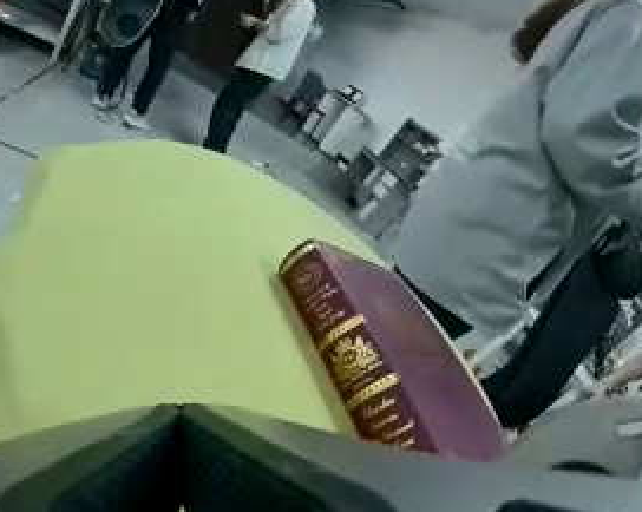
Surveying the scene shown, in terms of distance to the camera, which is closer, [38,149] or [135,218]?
[135,218]

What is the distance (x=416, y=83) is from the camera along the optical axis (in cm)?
420.8

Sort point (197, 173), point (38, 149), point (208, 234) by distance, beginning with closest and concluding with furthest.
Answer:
point (208, 234) → point (197, 173) → point (38, 149)

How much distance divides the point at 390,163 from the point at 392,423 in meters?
4.10

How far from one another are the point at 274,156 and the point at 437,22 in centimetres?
267.0

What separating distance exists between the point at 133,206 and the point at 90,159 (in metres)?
0.06

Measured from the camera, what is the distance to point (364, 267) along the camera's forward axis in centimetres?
36.5

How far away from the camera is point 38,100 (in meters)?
1.51

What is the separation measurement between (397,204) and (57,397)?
4.03 m

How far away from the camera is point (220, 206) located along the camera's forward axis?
346mm

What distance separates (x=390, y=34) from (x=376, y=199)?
241.9cm

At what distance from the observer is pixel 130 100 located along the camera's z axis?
7.636ft

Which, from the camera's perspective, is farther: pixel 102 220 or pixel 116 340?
pixel 102 220

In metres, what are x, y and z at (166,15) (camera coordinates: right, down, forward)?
(-0.894, -1.614, 1.899)

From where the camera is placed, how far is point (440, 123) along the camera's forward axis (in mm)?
3922

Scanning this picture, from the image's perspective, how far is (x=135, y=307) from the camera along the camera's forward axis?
0.576ft

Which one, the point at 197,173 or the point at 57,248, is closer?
the point at 57,248

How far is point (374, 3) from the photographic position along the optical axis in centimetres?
477.1

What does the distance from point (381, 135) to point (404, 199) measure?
0.96 metres

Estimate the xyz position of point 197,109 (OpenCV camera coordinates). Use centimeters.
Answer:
(-120.7, -154.9, 338.2)

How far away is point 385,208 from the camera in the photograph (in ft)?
13.17

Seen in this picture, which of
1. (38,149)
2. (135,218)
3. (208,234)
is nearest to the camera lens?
(135,218)

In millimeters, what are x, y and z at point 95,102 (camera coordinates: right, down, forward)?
(-1489, -1098, 1982)
